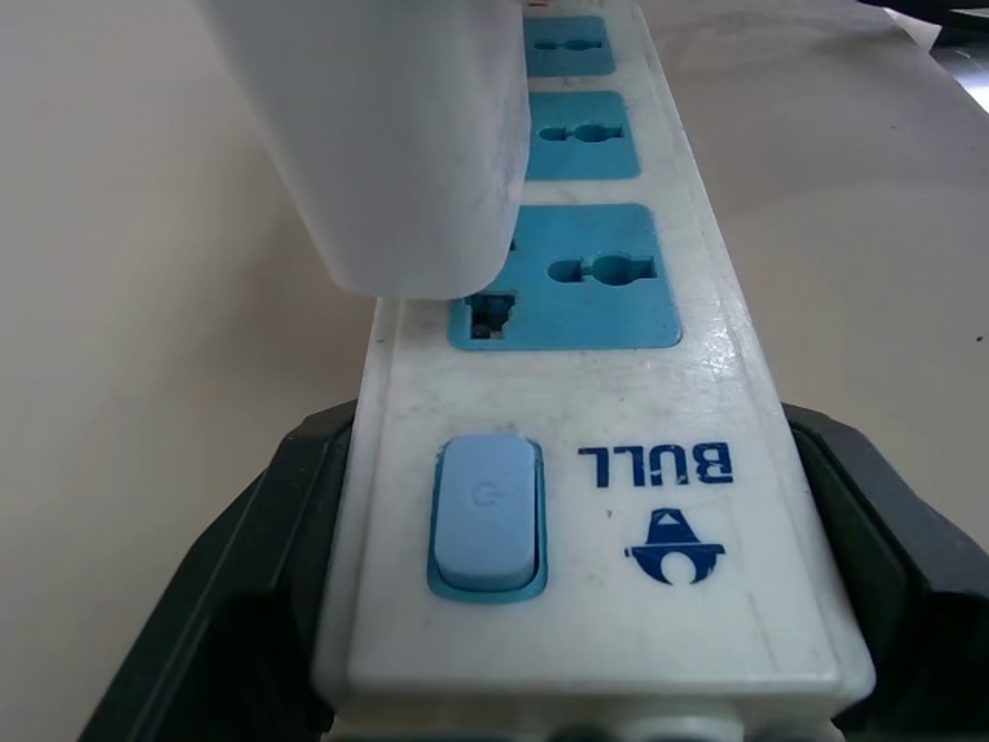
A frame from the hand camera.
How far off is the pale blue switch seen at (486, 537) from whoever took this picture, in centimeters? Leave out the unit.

6.3

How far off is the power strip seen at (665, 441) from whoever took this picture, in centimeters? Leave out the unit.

7.2

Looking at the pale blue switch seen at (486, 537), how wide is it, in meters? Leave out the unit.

0.011

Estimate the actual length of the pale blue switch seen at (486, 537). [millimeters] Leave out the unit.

17

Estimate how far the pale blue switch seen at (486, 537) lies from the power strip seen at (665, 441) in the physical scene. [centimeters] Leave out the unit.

2.5

